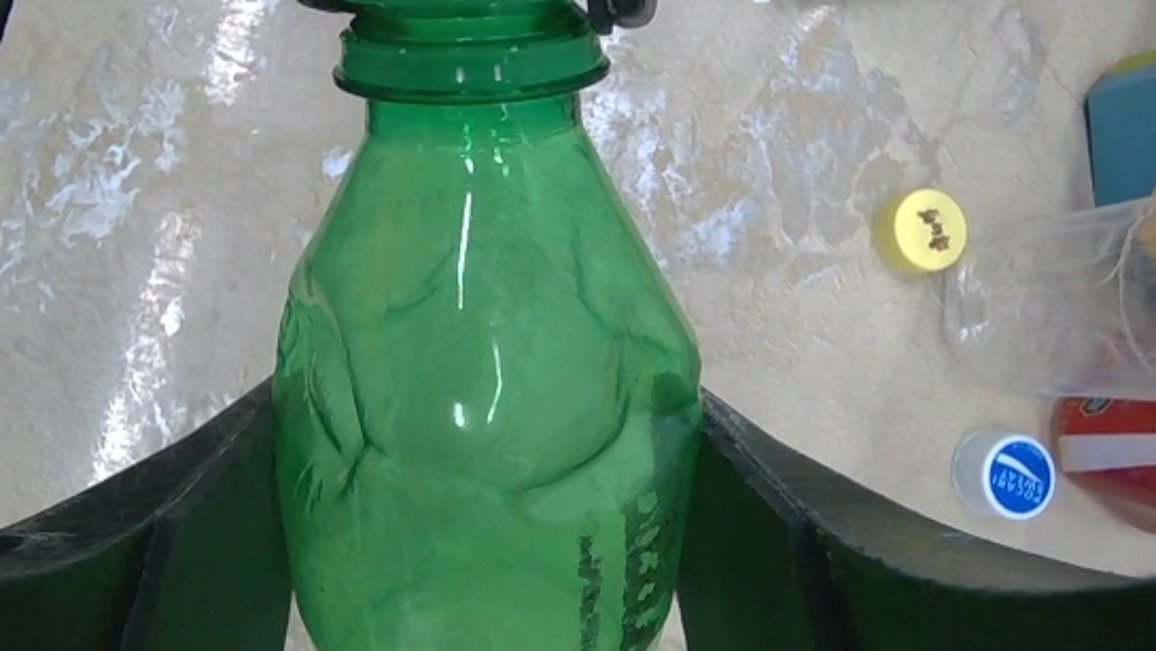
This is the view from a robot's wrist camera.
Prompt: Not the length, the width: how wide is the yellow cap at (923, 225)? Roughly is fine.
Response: 0.03 meters

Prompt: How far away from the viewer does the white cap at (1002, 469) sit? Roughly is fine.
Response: 0.28 meters

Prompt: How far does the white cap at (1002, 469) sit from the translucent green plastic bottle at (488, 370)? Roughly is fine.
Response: 0.26 meters

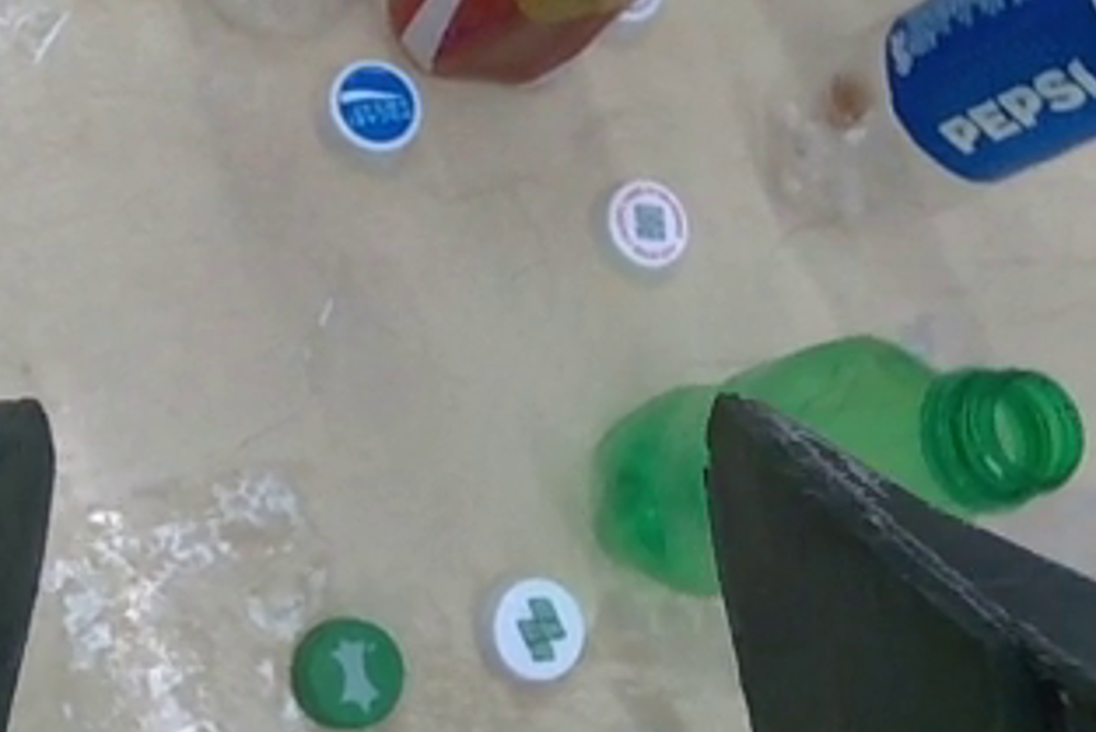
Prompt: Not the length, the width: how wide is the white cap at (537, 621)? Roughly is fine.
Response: 0.03 meters

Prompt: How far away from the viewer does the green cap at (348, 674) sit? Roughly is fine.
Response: 0.37 meters

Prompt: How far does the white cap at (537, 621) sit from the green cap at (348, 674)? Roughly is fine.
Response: 0.06 meters

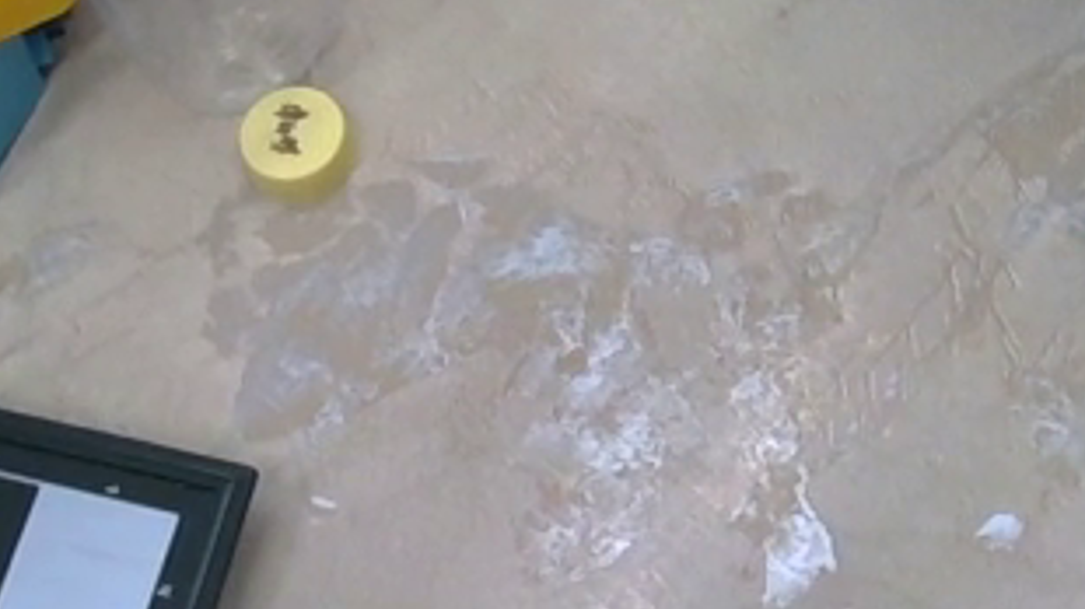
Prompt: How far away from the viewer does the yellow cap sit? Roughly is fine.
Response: 0.36 meters

